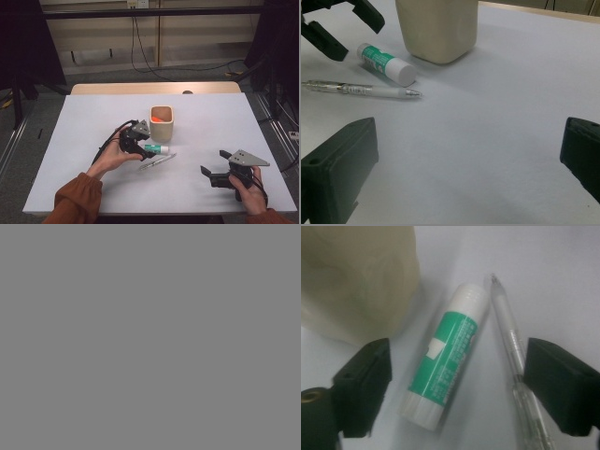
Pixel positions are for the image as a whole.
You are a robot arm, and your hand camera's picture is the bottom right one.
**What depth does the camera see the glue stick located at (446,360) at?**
About 122mm

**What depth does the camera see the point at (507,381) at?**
About 142mm

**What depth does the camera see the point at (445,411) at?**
About 134mm

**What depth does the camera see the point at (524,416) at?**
About 129mm

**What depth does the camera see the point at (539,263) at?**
About 182mm

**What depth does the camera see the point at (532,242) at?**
About 192mm

